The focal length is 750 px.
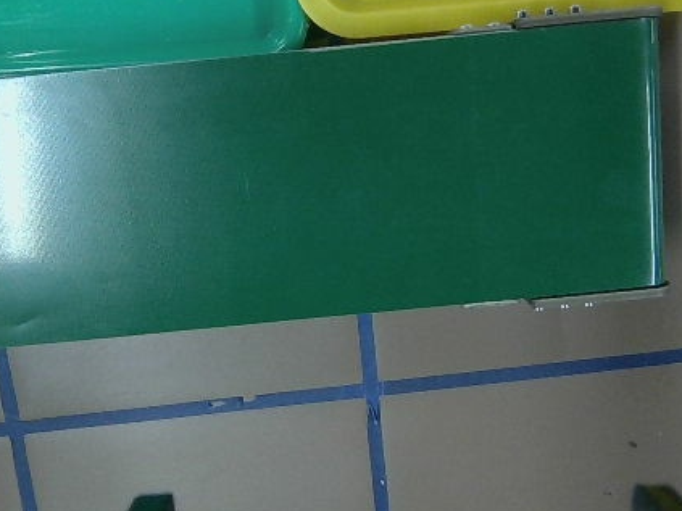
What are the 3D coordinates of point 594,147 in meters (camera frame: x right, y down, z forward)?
(0.141, -0.060, 0.416)

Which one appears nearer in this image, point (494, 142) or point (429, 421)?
point (494, 142)

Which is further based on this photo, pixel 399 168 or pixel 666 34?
pixel 666 34

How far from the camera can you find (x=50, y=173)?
0.413 meters

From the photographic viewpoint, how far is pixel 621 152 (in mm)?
416

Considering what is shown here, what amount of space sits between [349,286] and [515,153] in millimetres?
119

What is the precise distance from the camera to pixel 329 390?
51.6cm

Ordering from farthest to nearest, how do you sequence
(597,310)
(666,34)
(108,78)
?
(597,310) > (666,34) > (108,78)

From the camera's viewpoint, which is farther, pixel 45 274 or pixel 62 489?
pixel 62 489

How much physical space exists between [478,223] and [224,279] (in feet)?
0.480

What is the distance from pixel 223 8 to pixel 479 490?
36.9cm

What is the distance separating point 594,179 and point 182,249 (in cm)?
23.4

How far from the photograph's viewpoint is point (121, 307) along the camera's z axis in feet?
1.402

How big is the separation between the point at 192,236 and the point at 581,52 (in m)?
0.237

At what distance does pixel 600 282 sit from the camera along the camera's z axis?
42.7 centimetres

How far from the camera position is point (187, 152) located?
413 mm

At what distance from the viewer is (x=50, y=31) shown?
46.5 centimetres

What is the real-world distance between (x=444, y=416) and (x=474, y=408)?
0.072 feet

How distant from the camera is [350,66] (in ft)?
1.329

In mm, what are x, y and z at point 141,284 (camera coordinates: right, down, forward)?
(-113, 16, 425)

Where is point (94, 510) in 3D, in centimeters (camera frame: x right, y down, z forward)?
(-17.4, 17.9, 53.3)

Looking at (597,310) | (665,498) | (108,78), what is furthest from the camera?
(597,310)

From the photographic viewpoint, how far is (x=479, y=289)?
0.426m
